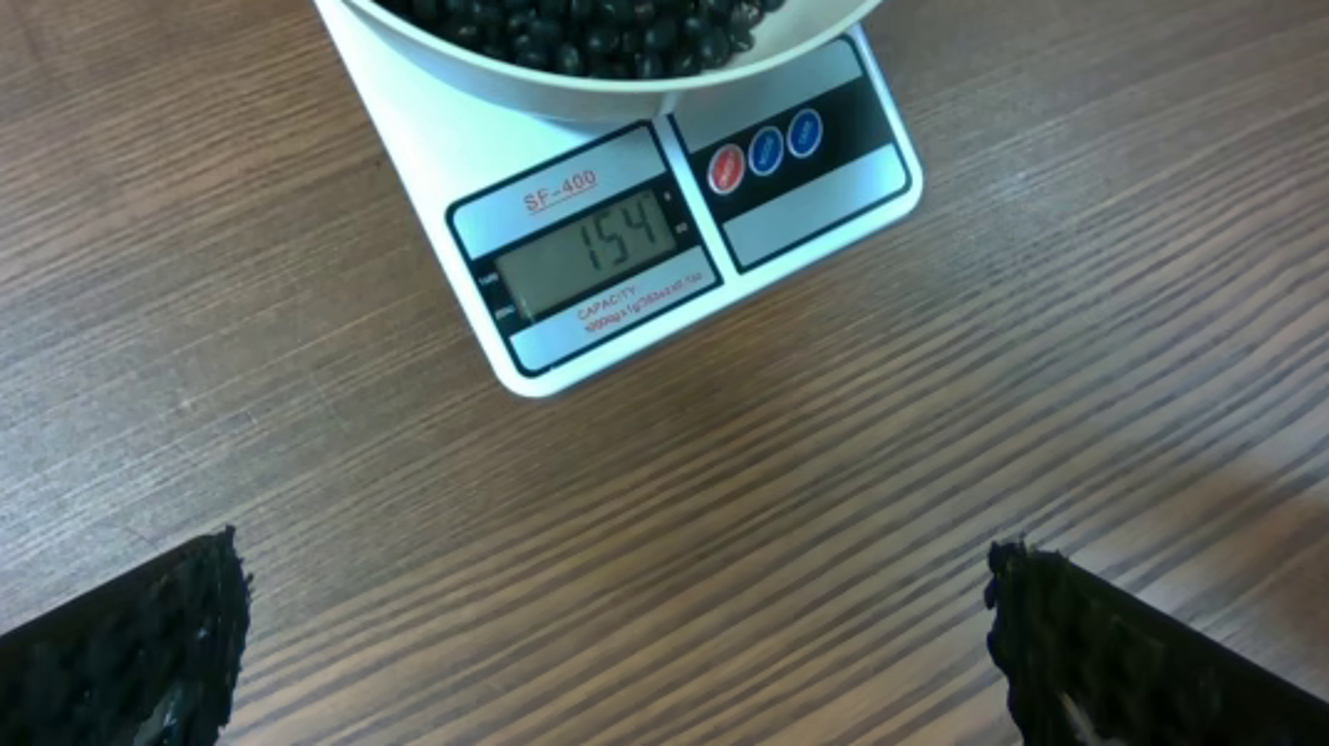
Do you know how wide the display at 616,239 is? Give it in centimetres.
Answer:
roughly 2.1 cm
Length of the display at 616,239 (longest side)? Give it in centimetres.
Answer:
roughly 5.1 cm
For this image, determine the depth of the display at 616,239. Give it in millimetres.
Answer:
roughly 242 mm
